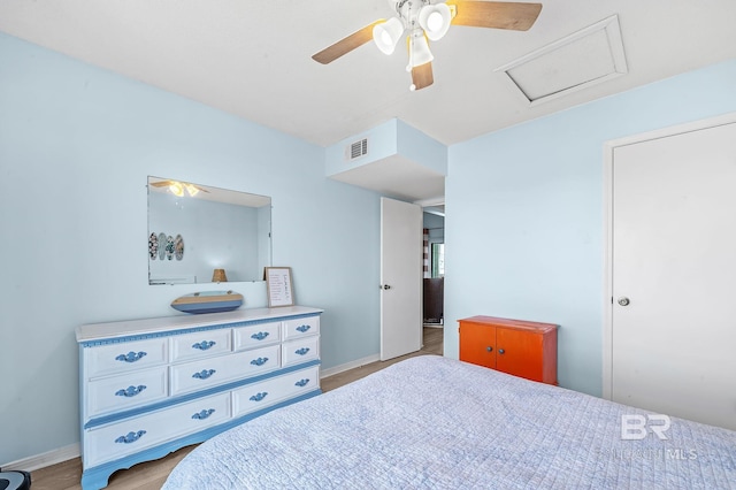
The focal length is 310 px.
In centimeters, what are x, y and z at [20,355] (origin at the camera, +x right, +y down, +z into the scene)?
(-197, 63, 177)

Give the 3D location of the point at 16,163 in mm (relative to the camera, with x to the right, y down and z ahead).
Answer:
(-2015, -465, 1791)

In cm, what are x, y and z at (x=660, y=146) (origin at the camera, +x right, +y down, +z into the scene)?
(204, -69, 218)

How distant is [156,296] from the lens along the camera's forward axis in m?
2.25

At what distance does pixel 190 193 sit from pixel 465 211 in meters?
2.51

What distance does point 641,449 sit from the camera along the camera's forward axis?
93 cm

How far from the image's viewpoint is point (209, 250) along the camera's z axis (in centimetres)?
254

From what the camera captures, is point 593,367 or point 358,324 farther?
point 358,324

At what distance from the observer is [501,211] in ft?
9.69

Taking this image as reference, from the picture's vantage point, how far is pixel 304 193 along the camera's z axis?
3207 millimetres

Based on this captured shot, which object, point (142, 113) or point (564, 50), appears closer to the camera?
point (564, 50)

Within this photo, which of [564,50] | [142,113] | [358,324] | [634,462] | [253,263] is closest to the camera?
[634,462]

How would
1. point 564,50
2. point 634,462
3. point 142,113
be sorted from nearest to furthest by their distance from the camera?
point 634,462 → point 564,50 → point 142,113

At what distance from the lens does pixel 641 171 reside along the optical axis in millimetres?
2248

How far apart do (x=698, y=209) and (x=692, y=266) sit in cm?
37

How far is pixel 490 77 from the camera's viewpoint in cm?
214

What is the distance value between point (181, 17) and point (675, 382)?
12.1ft

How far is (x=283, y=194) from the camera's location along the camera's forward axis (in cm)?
304

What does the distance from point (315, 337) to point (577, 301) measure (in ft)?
7.05

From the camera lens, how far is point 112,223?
2.08m

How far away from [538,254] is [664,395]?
1220mm

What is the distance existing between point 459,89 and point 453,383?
6.49 feet

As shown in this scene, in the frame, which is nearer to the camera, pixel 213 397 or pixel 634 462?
pixel 634 462
